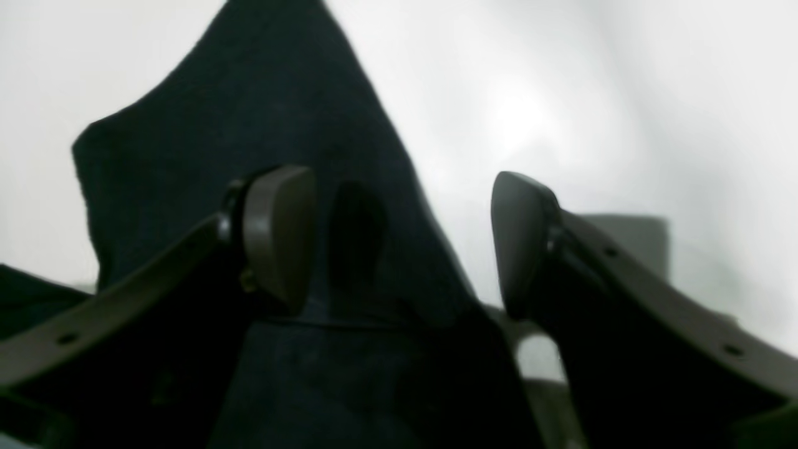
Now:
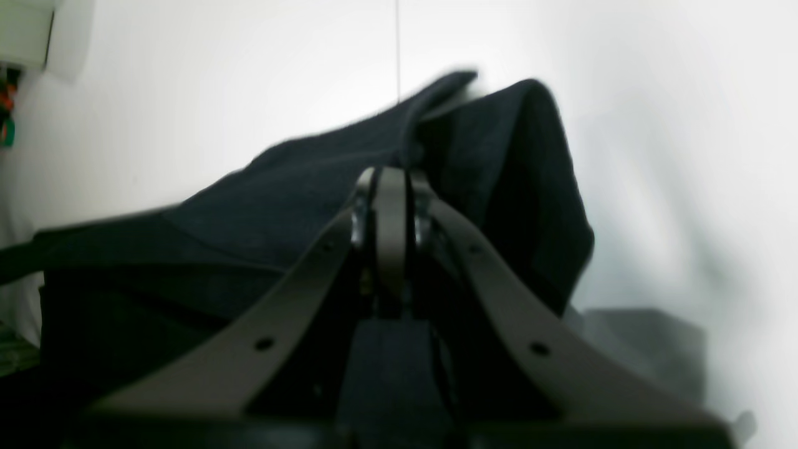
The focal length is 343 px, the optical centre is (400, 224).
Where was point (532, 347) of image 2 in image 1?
on the gripper
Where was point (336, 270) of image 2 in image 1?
on the gripper
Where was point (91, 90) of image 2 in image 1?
out of view
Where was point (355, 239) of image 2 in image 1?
on the gripper
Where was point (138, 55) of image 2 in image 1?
out of view
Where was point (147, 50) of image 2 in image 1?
out of view
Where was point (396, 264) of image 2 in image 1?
moved
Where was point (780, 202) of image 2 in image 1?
out of view
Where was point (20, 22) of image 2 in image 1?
out of view
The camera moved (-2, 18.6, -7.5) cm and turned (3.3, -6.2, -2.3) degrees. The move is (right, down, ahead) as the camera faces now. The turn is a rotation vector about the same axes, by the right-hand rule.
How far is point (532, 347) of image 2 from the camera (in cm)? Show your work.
Match in image 1: it moves with the camera, so can't triangulate
Depth ≈ 5.9 cm
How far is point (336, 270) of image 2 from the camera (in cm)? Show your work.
Match in image 1: it moves with the camera, so can't triangulate
Depth ≈ 7.8 cm
